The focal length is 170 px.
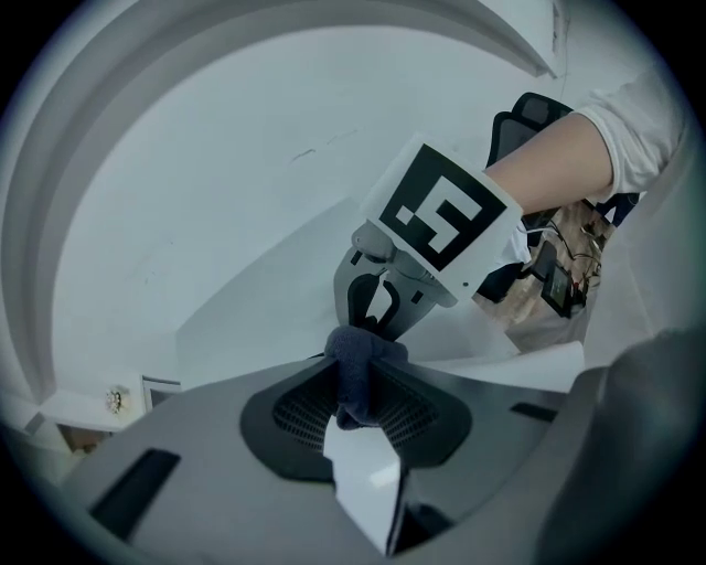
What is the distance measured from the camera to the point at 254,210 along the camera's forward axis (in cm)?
46.0

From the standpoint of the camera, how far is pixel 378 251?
0.11 metres

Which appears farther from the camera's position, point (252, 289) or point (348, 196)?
point (348, 196)

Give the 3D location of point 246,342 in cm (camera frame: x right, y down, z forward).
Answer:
(-32.4, 19.2, 44.1)

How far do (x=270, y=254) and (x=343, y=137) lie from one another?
0.48 m

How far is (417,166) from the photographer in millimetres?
73

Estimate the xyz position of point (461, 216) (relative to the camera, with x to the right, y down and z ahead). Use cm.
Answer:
(5.5, -3.2, 7.2)

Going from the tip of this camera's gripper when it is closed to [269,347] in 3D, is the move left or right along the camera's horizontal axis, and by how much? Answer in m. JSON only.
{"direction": "left", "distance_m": 0.241}

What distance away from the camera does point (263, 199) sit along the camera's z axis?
0.45 meters

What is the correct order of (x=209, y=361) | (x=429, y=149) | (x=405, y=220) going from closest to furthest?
(x=429, y=149) < (x=405, y=220) < (x=209, y=361)

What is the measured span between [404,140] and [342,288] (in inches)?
28.23

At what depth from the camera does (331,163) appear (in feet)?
1.60

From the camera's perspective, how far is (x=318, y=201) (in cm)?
56.8

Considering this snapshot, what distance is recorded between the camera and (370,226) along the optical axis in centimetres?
11.1

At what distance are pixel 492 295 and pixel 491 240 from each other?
817mm

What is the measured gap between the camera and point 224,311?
51.3cm

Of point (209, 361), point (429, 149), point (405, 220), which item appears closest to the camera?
point (429, 149)

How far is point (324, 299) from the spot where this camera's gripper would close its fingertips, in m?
0.35

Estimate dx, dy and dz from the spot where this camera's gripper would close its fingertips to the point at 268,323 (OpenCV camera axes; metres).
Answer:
(-0.257, 0.077, 0.344)

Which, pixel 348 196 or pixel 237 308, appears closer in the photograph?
pixel 237 308

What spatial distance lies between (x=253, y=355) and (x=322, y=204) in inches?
22.09

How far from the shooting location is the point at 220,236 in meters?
0.44

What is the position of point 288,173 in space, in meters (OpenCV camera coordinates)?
(-0.196, -0.326, 0.441)

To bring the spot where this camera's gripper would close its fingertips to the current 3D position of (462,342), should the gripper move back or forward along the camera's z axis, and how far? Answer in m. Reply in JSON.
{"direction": "forward", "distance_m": 0.218}

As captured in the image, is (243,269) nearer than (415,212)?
No

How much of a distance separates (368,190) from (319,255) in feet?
1.20

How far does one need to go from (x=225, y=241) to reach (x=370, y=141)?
0.60 metres
